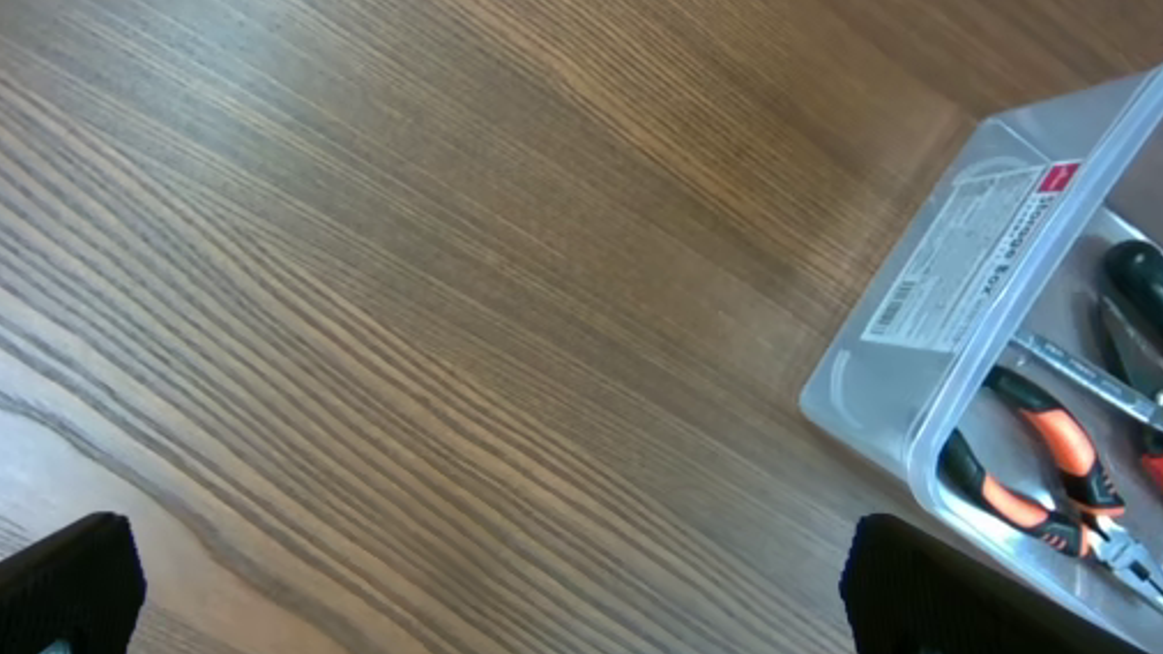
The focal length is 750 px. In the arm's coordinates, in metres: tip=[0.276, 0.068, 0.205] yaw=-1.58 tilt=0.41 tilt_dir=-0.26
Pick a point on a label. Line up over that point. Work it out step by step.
Label: pixel (1000, 203)
Spot straight below the gripper: (435, 334)
Offset right in the image ≈ 0.205 m
Offset up in the image ≈ 0.055 m
Image right, in the arm's axes = (cos(yaw), sin(yaw)) = (cos(-1.58), sin(-1.58)) = (-0.009, -1.000)
Image up, in the arm's axes = (-sin(yaw), cos(yaw)) = (1.000, -0.009)
Move = offset right × image right + offset up × image up = 0.205 × (-0.009, -1.000) + 0.055 × (1.000, -0.009) = (0.053, -0.205) m
New position = tip + move = (0.276, 0.068) + (0.053, -0.205) = (0.329, -0.137) m
Distance to move = √(0.053² + (-0.205)²) = 0.212 m
Lined up to begin with (within 0.02 m)? 0.212 ≥ 0.02, so no
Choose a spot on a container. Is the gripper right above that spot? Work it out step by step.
Container: pixel (1088, 169)
Spot straight below the gripper: (435, 334)
Offset right in the image ≈ 0.201 m
Offset up in the image ≈ 0.064 m
Image right, in the arm's axes = (cos(yaw), sin(yaw)) = (cos(-1.58), sin(-1.58)) = (-0.009, -1.000)
Image up, in the arm's axes = (-sin(yaw), cos(yaw)) = (1.000, -0.009)
Move = offset right × image right + offset up × image up = 0.201 × (-0.009, -1.000) + 0.064 × (1.000, -0.009) = (0.062, -0.202) m
New position = tip + move = (0.276, 0.068) + (0.062, -0.202) = (0.338, -0.134) m
Distance to move = √(0.062² + (-0.202)²) = 0.211 m
Lined up (within 0.02 m)? 0.211 ≥ 0.02, so no
